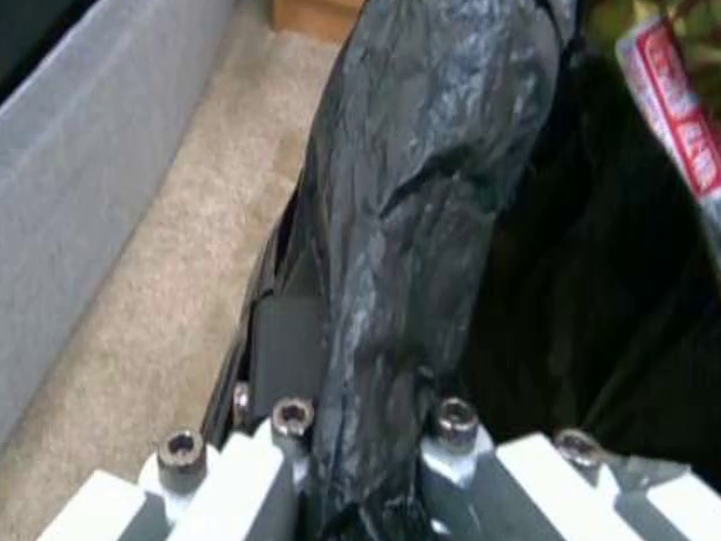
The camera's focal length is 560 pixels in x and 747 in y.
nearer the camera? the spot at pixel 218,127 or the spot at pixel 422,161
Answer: The spot at pixel 422,161.
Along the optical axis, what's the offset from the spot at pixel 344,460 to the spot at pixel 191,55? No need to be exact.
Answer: 61 cm.
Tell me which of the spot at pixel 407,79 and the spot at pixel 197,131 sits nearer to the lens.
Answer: The spot at pixel 407,79.
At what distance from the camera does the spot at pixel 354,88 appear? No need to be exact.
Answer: 12 cm.
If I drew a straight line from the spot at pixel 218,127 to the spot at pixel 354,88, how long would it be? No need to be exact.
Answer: 68 cm.
